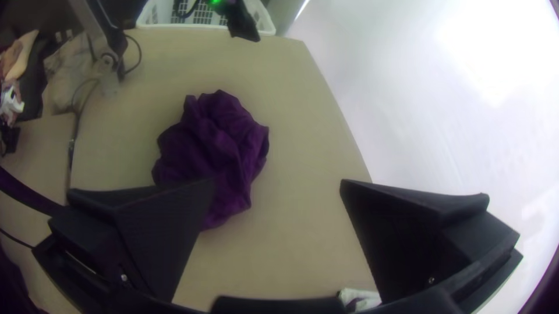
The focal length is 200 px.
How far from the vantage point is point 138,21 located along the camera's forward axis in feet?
1.60

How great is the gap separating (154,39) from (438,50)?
2.852 ft

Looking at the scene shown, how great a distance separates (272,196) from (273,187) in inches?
0.79

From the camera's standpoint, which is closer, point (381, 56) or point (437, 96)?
point (437, 96)

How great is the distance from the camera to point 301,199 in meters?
0.43

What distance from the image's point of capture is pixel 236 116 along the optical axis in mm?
365

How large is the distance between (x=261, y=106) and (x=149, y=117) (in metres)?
0.28

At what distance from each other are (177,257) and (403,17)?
762 mm

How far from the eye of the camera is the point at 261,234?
352 millimetres

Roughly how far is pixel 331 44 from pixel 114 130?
2.850 ft

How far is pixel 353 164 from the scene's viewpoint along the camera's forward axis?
1.763 feet

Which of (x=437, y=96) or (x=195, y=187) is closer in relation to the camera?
(x=195, y=187)

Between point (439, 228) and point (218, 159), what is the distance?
259mm

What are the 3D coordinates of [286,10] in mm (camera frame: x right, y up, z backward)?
(46, 831, -1171)

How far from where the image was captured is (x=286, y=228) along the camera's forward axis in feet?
1.24

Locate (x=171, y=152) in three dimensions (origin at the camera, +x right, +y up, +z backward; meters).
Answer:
(-0.163, -0.028, -0.269)

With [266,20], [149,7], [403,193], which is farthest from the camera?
[266,20]

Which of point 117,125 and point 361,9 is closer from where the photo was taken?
point 117,125

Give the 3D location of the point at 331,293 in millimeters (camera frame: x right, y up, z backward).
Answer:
(111, -352, -321)

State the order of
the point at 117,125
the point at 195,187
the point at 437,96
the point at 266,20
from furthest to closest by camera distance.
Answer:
the point at 266,20, the point at 437,96, the point at 117,125, the point at 195,187

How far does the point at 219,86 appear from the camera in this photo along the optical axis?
49.8cm

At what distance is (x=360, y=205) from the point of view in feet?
0.27

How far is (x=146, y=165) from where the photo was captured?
1.077 ft
